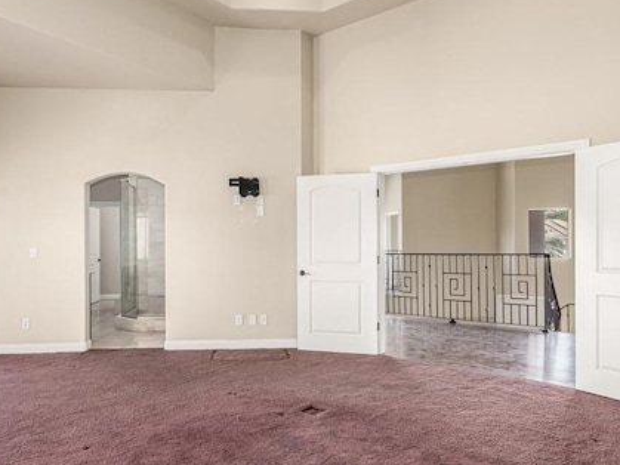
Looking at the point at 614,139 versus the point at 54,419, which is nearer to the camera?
the point at 54,419

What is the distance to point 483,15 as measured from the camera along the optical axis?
4756mm

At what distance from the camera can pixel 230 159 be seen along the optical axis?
17.9ft

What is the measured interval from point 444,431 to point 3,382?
3.78 meters

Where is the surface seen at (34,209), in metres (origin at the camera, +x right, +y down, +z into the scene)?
(-3.24, -0.27, 5.09)

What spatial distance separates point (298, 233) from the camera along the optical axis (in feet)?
18.0

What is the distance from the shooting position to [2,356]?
482 cm

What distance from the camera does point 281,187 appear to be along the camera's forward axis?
5520 millimetres

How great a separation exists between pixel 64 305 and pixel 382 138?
4192 millimetres

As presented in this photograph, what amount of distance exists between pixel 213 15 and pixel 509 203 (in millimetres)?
8067

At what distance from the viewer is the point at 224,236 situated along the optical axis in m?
5.42

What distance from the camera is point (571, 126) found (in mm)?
4278

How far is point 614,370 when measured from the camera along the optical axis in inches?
153

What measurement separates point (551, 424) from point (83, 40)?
4.95 meters

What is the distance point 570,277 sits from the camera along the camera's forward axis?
1029cm

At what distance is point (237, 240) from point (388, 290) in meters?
5.63

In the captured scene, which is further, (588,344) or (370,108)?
(370,108)

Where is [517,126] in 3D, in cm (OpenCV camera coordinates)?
(193, -99, 455)

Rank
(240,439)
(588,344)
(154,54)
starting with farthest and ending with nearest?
(154,54)
(588,344)
(240,439)

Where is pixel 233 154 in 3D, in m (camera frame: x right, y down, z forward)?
(-0.94, -0.93, 5.47)

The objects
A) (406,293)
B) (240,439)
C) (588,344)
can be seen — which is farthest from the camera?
(406,293)

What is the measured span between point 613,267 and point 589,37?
196cm
